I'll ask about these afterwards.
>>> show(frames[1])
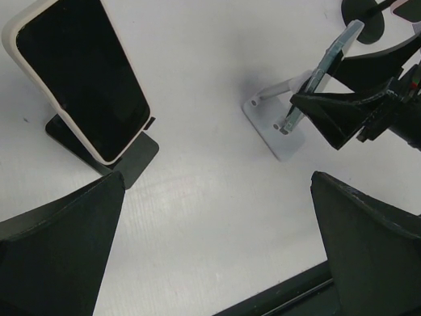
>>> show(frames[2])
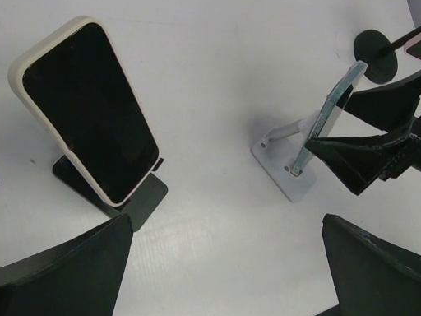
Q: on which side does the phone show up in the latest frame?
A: Left.
